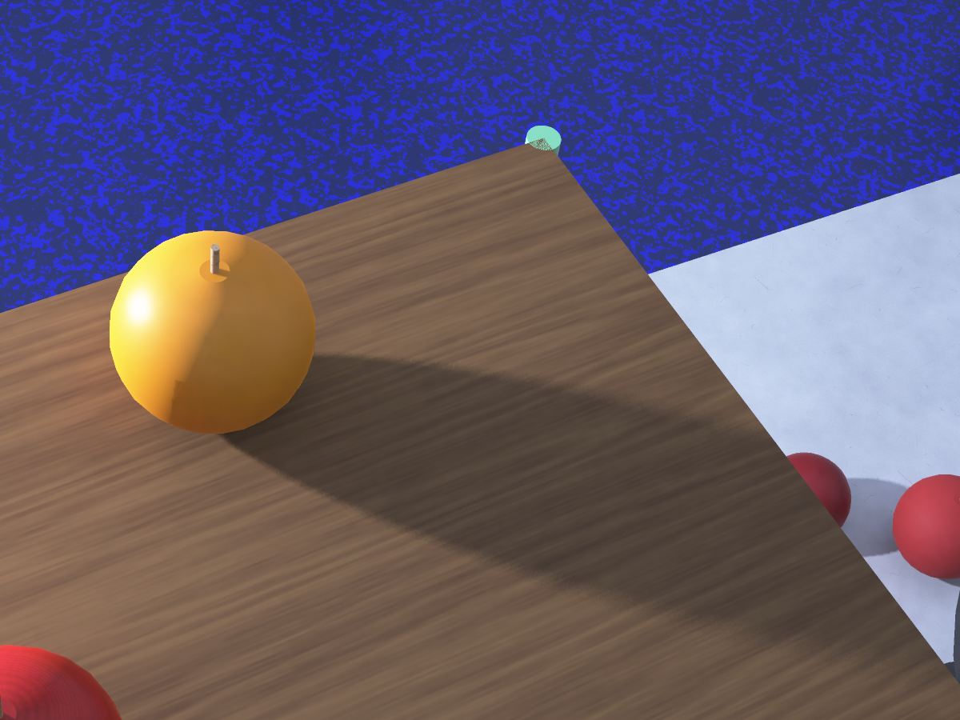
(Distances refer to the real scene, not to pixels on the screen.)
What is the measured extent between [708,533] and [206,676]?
6.22 inches

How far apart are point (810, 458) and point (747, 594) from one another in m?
0.614

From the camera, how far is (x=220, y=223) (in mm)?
2494

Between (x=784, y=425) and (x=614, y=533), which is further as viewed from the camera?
(x=784, y=425)

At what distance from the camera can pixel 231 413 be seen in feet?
1.813

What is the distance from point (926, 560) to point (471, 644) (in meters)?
0.674

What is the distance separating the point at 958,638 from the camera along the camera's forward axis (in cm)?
100.6

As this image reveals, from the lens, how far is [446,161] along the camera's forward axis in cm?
261.5

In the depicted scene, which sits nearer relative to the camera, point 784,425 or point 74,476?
point 74,476

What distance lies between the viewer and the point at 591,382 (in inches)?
24.09

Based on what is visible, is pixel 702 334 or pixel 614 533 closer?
pixel 614 533

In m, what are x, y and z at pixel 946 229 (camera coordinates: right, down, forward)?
(0.338, -0.095, 1.384)

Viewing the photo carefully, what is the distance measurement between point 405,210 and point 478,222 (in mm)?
25

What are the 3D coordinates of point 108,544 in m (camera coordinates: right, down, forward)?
(-0.107, 0.053, 0.553)

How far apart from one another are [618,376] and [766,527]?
7.0 centimetres

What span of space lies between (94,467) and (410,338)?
4.33 inches

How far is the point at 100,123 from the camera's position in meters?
2.578

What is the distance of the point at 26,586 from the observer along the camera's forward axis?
1.775 feet

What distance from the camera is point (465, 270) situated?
2.082ft

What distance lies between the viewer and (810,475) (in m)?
1.160

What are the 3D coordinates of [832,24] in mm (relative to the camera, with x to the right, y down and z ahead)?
(533, -507, 2893)
